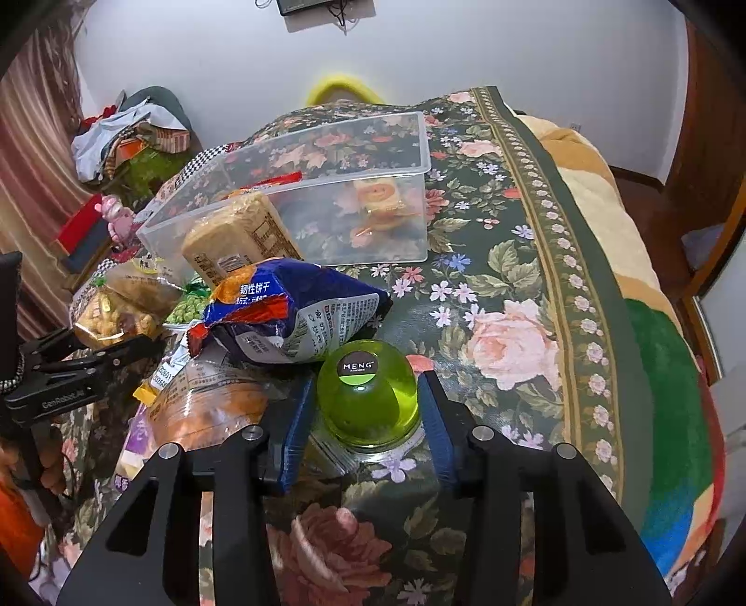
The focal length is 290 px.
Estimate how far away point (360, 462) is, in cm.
11.5
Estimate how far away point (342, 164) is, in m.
0.29
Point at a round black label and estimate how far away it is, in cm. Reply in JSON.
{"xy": [358, 367], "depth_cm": 10.6}
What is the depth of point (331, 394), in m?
0.11
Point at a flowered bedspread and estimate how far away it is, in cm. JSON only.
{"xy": [519, 314], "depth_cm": 15.1}
